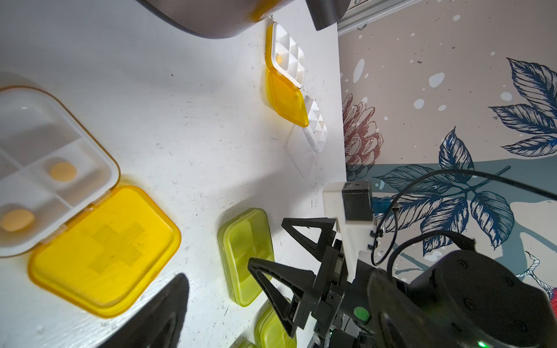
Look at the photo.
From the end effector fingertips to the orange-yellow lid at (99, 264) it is 13 centimetres.
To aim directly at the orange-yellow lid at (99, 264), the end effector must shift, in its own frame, down.
